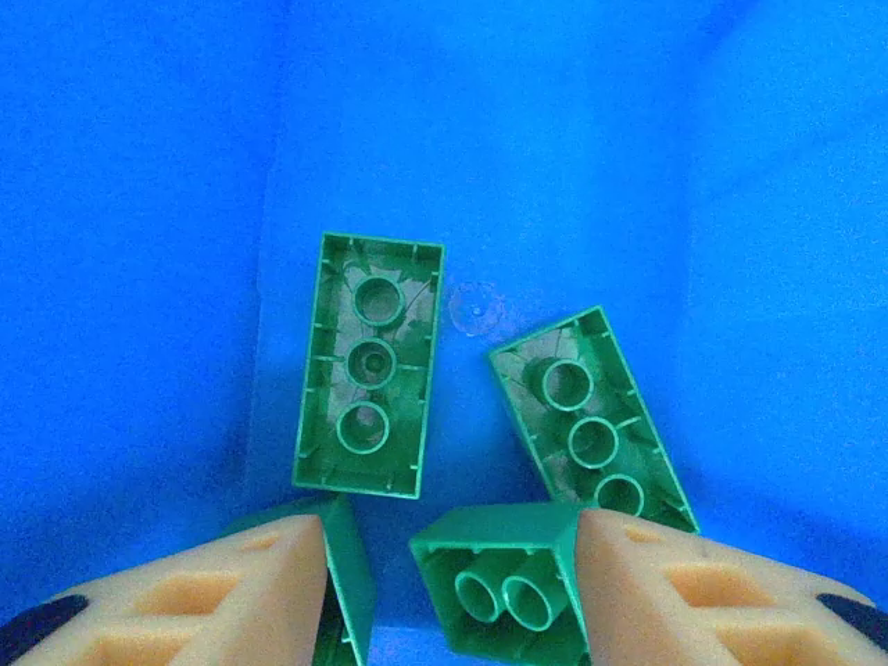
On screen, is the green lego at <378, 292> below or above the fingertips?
above

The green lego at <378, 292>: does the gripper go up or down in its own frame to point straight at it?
up

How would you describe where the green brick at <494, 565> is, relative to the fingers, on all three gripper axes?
1.1 centimetres to the right, 3.3 centimetres down, 2.3 centimetres forward

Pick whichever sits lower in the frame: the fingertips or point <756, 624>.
point <756, 624>

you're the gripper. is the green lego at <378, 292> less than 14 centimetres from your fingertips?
yep

